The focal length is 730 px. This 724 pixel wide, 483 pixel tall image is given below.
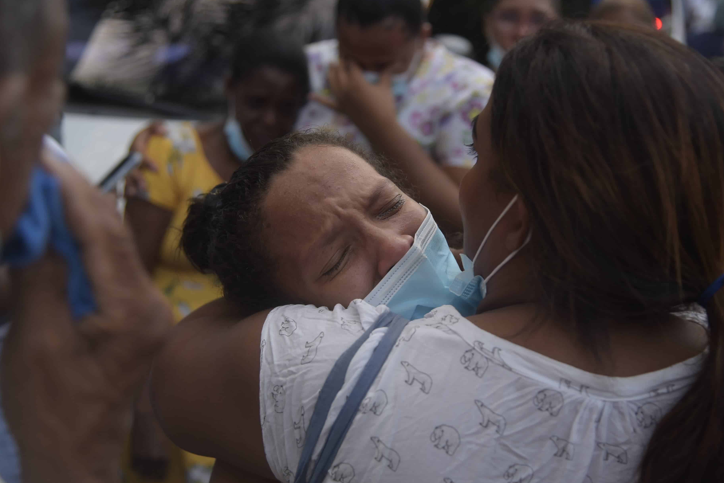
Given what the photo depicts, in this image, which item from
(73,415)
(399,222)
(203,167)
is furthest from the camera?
(203,167)

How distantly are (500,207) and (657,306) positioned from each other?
308 millimetres

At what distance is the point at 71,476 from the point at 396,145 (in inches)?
78.3

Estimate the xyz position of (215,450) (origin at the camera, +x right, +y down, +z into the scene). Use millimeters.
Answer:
(-270, 387, 1357)

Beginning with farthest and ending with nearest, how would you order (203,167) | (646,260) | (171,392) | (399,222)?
(203,167) → (399,222) → (171,392) → (646,260)

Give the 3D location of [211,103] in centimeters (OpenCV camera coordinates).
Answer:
(-80, -74, 392)

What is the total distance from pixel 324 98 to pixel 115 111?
4.05 feet

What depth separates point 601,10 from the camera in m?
4.33

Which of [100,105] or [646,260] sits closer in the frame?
[646,260]

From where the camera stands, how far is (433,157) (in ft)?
9.43

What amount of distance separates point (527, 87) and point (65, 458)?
2.83 feet

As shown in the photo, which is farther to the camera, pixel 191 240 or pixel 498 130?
pixel 191 240

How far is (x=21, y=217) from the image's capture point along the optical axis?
0.71m

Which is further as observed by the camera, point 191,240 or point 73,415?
point 191,240

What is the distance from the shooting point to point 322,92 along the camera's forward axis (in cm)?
315

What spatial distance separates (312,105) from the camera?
3.17m

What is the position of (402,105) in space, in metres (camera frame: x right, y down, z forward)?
(0.16, -0.55, 2.95)

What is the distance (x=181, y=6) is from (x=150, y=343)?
325 cm

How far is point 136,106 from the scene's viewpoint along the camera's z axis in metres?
3.73

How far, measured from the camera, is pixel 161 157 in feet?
9.04

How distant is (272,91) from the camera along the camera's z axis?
304 cm

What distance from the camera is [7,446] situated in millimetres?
767

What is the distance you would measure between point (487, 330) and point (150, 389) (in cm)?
72
